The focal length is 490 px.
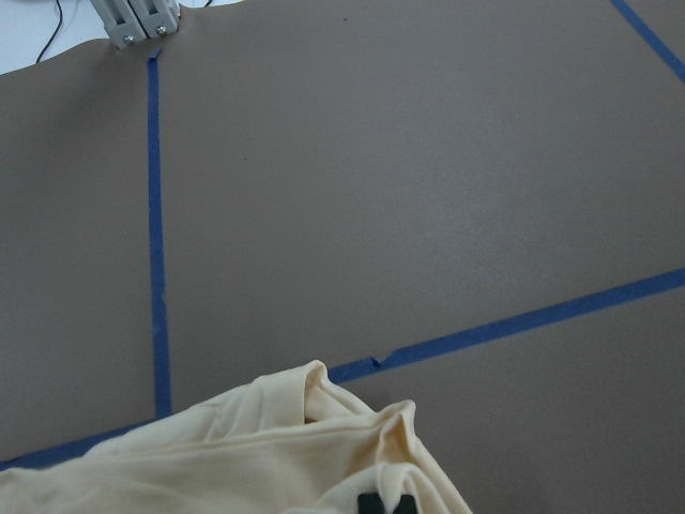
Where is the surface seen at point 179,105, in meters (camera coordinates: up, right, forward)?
(0.131, -0.144, 0.433)

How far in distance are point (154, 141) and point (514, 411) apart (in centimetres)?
34.2

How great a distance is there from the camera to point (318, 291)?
0.313 metres

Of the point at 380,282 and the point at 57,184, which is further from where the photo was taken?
the point at 57,184

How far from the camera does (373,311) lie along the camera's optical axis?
299 millimetres

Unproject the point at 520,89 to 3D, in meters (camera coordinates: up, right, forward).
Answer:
(0.125, 0.133, 0.373)

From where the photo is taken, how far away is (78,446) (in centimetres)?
28.9

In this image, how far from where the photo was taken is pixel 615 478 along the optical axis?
23.5 cm

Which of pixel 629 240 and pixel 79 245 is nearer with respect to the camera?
pixel 629 240

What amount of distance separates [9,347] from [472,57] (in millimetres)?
404

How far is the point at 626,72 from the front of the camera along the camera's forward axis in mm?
364

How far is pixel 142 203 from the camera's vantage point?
38.0cm

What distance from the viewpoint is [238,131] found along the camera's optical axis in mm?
403

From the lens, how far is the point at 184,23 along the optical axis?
1.604ft

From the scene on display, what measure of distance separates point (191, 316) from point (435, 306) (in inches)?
6.13

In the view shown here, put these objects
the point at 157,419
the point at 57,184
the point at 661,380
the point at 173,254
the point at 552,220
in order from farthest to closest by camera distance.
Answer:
the point at 57,184, the point at 173,254, the point at 552,220, the point at 157,419, the point at 661,380

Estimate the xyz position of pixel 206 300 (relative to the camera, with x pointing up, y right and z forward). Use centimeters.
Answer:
(-3.0, -9.0, 32.5)

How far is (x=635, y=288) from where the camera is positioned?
11.02 inches

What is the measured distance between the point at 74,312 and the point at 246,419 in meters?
0.160

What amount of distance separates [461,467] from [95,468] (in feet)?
0.629

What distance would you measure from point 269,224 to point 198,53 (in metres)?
0.223

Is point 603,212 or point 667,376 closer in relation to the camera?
point 667,376

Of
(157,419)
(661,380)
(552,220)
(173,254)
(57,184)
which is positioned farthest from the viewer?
(57,184)
